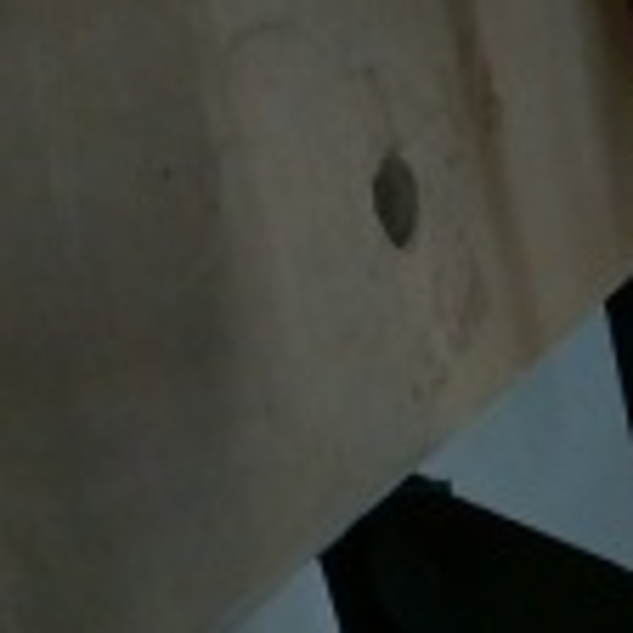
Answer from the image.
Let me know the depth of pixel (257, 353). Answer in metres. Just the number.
0.093
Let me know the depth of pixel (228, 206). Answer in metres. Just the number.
0.091
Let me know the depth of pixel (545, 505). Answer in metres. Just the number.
0.302
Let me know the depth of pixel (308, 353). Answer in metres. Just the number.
0.099
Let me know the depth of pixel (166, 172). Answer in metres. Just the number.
0.085
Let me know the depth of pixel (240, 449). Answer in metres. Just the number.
0.090
